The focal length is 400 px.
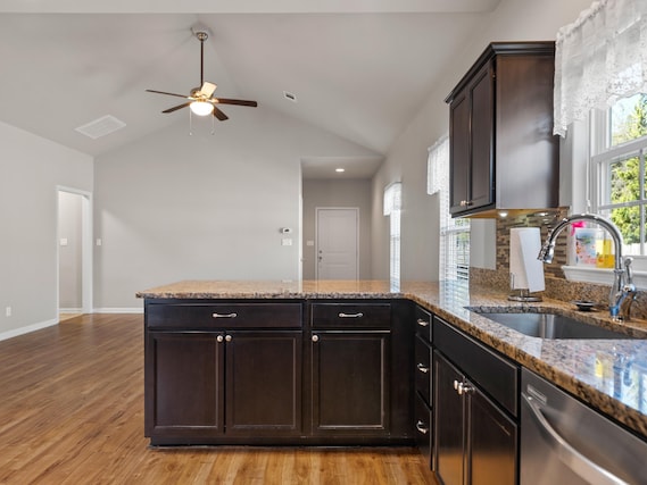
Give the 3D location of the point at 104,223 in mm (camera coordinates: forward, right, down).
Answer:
(6662, -3696, -325)

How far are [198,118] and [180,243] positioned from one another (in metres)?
2.09

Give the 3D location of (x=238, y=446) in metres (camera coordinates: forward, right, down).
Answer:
(2.34, -0.50, 1.19)

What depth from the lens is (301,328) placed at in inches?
88.6

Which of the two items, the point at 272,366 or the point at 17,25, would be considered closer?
the point at 272,366

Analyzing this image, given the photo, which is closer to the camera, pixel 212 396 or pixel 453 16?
pixel 212 396

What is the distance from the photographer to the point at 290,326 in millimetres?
2246

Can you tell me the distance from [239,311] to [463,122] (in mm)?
1656

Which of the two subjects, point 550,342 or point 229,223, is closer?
point 550,342

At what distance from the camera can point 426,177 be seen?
4.24m

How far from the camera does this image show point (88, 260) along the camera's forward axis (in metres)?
6.56

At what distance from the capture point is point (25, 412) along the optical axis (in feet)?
9.12

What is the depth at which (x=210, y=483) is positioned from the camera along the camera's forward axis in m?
1.99

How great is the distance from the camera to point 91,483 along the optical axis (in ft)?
6.50

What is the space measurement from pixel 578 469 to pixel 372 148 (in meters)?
6.15

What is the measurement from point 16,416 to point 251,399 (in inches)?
72.0

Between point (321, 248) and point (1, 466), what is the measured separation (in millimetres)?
7335

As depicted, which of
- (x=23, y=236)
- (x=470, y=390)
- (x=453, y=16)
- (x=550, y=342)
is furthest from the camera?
(x=23, y=236)

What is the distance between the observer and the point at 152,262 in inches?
263

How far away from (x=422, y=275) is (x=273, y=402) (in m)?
2.71

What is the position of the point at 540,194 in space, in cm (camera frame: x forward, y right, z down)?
(198, 104, -23)

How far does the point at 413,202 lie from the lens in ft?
16.0

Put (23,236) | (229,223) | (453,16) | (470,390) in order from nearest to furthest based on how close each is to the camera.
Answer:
(470,390)
(453,16)
(23,236)
(229,223)
